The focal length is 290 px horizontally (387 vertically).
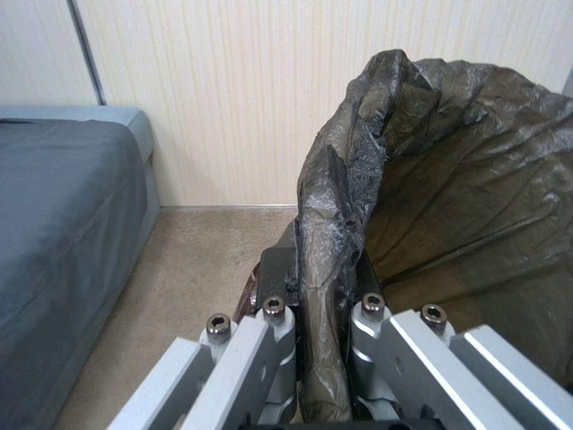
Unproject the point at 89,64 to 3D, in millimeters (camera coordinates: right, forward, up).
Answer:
(-526, 770, 308)

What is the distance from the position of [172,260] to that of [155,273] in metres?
0.056

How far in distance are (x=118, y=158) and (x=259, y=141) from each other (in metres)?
0.392

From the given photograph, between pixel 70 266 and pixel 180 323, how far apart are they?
0.874 feet

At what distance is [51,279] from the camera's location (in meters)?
0.517

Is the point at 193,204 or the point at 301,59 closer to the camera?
the point at 301,59

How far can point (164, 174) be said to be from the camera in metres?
0.968

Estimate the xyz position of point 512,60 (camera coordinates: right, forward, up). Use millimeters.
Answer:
(615, 782, 321)

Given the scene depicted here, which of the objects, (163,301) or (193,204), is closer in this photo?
(163,301)

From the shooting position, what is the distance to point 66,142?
68.6 cm

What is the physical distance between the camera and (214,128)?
0.892 meters

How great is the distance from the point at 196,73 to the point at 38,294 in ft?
1.782

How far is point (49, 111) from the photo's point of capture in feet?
2.628

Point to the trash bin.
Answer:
[465, 180]

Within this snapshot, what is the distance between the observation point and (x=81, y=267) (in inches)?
23.27

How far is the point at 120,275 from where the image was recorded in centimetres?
71.7

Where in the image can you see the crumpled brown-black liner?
(334, 180)

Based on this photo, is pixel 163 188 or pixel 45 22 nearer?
pixel 45 22

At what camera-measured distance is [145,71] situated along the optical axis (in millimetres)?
804
